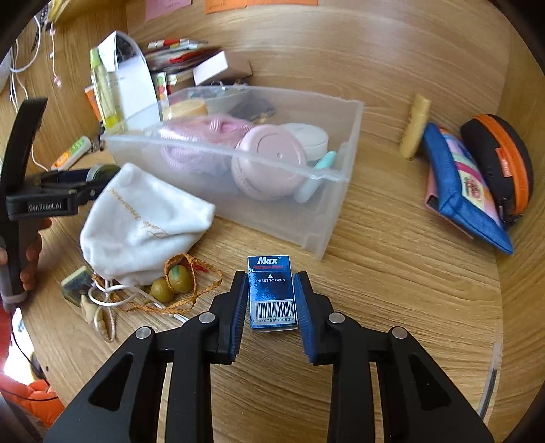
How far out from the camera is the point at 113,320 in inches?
4.64

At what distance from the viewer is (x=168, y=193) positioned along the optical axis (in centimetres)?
16.4

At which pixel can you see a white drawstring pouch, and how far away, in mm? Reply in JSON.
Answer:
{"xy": [143, 218], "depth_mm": 143}

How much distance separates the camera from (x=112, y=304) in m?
0.109

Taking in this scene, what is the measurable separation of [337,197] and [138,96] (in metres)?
0.391

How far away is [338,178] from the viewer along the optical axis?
0.096 m

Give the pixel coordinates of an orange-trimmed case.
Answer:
(501, 160)

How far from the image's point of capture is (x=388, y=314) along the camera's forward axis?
0.125 m

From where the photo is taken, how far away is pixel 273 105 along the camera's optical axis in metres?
0.232

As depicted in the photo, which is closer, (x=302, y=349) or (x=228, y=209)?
(x=302, y=349)

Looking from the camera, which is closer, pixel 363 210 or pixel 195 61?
pixel 363 210

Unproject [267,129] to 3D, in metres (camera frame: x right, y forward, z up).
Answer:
(-0.002, 0.157, 0.077)

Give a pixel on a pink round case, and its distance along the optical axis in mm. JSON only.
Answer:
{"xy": [269, 160], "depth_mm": 110}

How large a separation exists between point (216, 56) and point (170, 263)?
303 millimetres

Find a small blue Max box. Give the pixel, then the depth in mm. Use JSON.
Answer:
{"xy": [271, 296], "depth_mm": 110}

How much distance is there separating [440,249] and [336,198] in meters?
0.150

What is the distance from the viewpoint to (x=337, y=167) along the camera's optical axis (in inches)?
7.83

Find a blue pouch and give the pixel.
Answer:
(463, 191)

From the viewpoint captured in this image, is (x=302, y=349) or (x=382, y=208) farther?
(x=382, y=208)

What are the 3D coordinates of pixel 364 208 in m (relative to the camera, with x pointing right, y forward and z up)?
(0.094, 0.191, 0.018)

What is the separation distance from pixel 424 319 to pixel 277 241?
0.137m

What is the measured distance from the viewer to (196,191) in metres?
0.168
